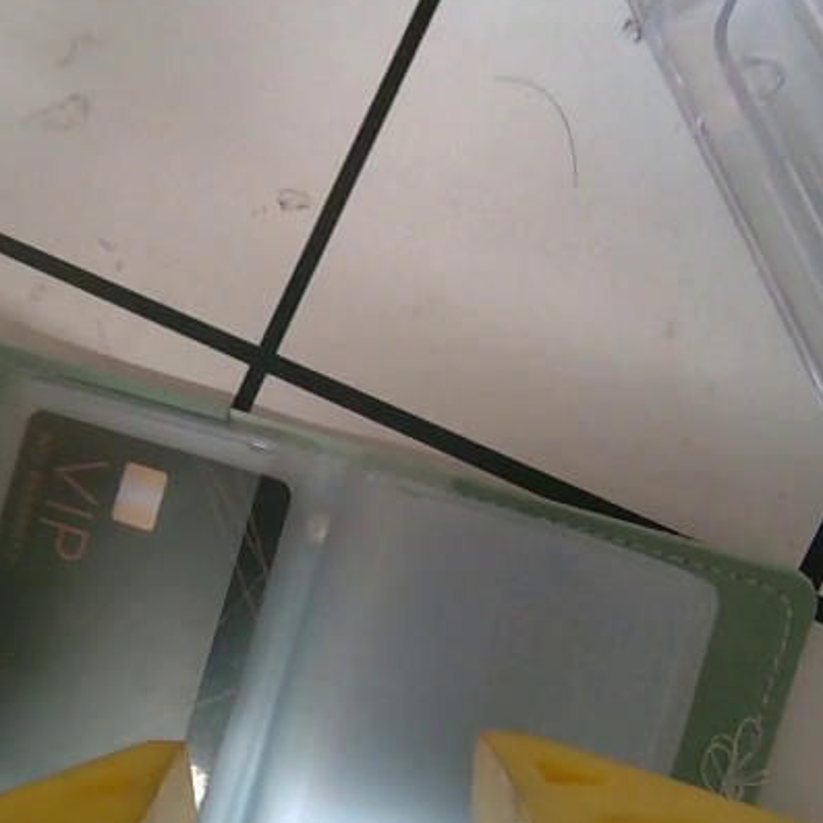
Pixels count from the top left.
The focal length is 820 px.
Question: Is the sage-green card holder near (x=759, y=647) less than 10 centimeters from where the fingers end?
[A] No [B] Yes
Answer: B

